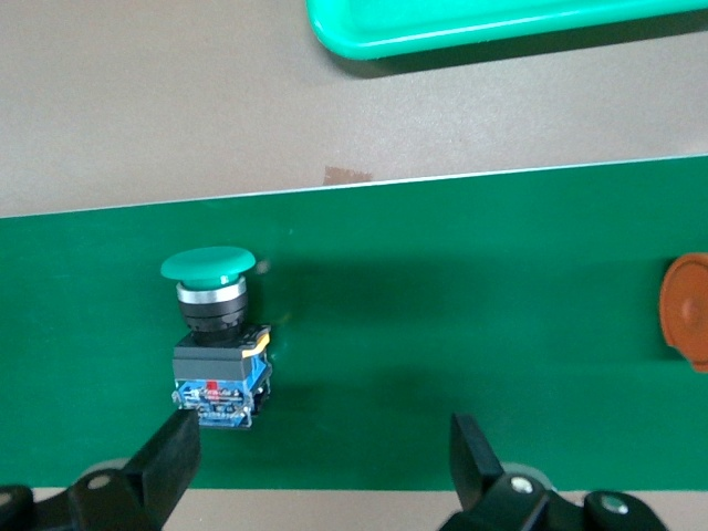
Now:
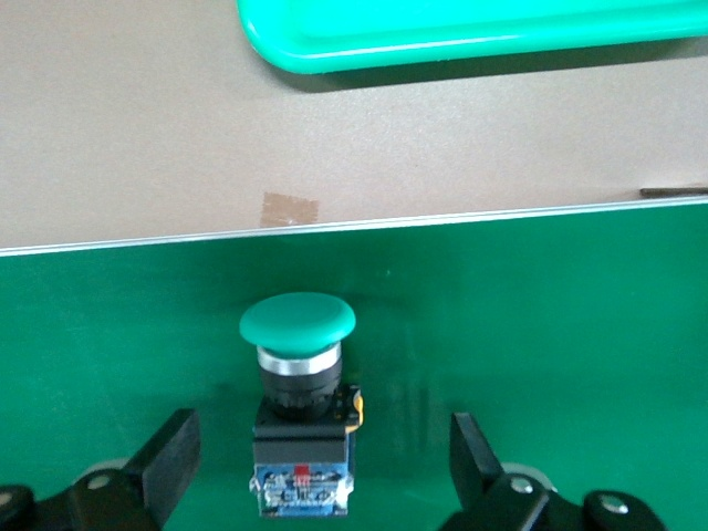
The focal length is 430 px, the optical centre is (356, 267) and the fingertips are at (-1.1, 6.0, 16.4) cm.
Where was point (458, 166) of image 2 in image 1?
[499, 139]
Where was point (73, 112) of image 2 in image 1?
[172, 103]
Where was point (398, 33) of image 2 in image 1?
[444, 21]
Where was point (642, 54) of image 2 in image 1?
[681, 26]
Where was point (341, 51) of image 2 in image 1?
[393, 38]
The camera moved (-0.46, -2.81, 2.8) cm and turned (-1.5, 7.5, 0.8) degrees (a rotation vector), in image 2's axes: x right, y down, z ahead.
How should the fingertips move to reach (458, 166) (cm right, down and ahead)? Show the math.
In image 1: (499, 139)
Lens distortion: small
Without the rotation = (499, 139) rotated by (1.5, -7.5, -0.8) degrees = (438, 130)
Parallax in y = 130 − 166 = -36 px
Pixels from centre = 130 − 267 = -137 px
Depth = (focal length × move down − pixels from centre × move ahead) / parallax = (430 × (-2.81) − (-137) × 2.8) / (-36) = (-1208.3 − (-383.6)) / (-36) = -824.7 / (-36) = 22.9 cm
Right of the camera = (x − centre x) × depth / focal length = (458 − 356) × 22.9 / 430 = 5.4 cm
Down from the camera = (y − centre y) × depth / focal length = (166 − 267) × 22.9 / 430 = -5.4 cm
From the fingertips = (right, down, depth) − fingertips = (5.4, -5.4, 22.9) − (-1.1, 6.0, 16.4) = (6.5, -11.4, 6.5) cm
Between the fingers? no
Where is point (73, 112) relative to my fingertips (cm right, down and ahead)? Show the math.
In image 1: (172, 103)
Lens distortion: small
Without the rotation = (172, 103) rotated by (1.5, -7.5, -0.8) degrees = (96, 81)
Parallax in y = 81 − 112 = -31 px
Pixels from centre = 81 − 267 = -186 px
Depth = (focal length × move down − pixels from centre × move ahead) / parallax = (430 × (-2.81) − (-186) × 2.8) / (-31) = (-1208.3 − (-520.8)) / (-31) = -687.5 / (-31) = 22.2 cm
Right of the camera ≈ -14.8 cm
Down from the camera ≈ -8.1 cm
From the fingertips = (right, down, depth) − fingertips = (-14.8, -8.1, 22.2) − (-1.1, 6.0, 16.4) = (-13.7, -14.1, 5.8) cm
Between the fingers? no
